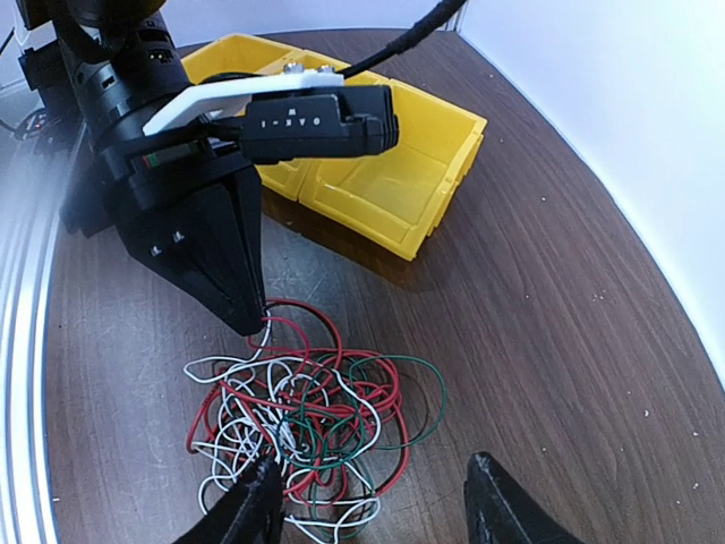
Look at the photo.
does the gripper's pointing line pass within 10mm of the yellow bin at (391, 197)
no
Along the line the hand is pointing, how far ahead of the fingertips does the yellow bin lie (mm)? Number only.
337
